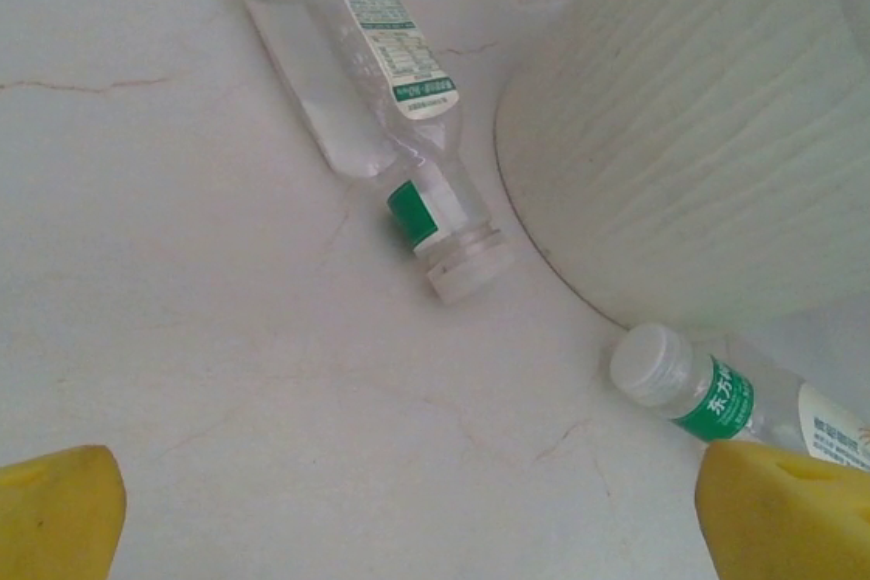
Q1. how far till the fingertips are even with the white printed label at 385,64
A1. about 216 millimeters

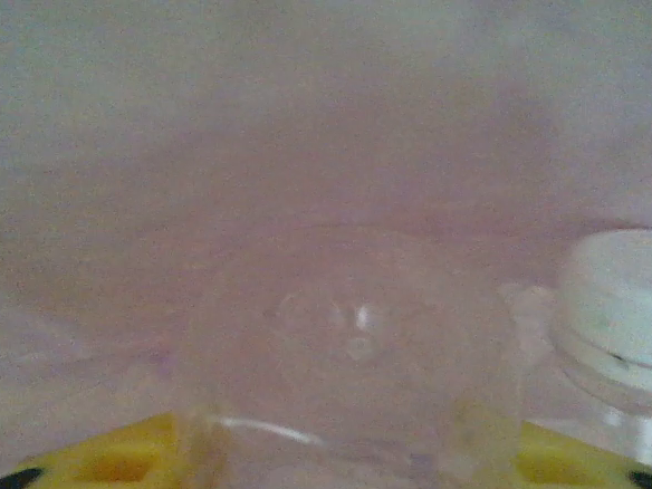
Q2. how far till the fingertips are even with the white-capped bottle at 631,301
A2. about 93 millimeters

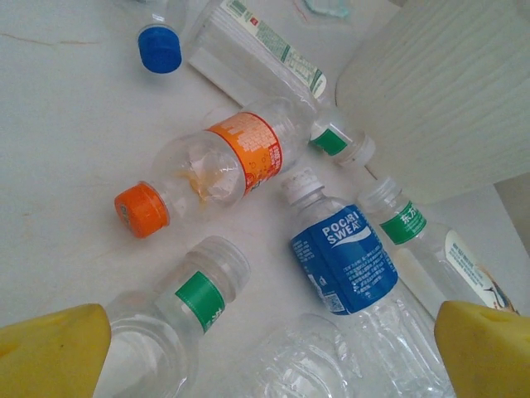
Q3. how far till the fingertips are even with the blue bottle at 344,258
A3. about 124 millimeters

